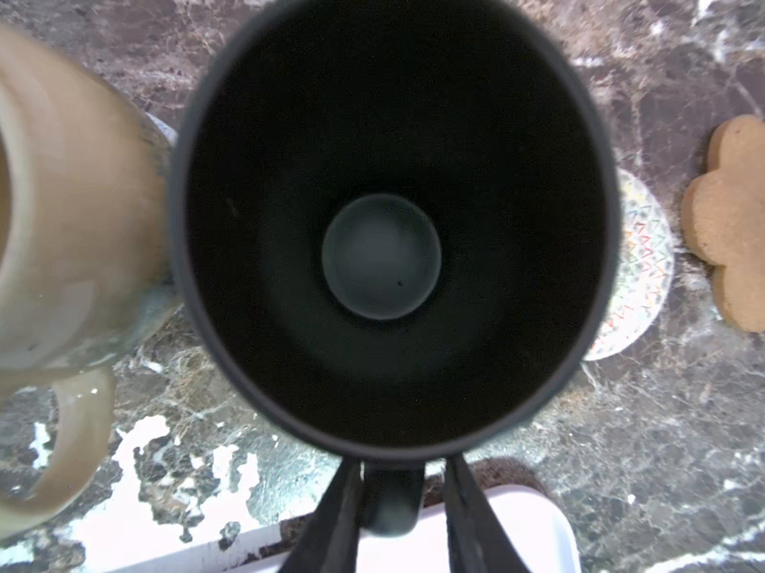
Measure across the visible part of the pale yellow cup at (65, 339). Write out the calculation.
Physical size ≈ 12.8 cm
Edges: (65, 59), (65, 506)
Size in the image = 506 - 59 = 447 px
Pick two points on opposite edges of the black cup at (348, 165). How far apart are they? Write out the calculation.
Physical size ≈ 8.8 cm
Edges: (232, 40), (557, 391)
Size in the image = √((557 - 232)² + (391 - 40)²) = 478 px
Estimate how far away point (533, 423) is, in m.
0.181
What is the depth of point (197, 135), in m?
0.058
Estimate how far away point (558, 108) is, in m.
0.069
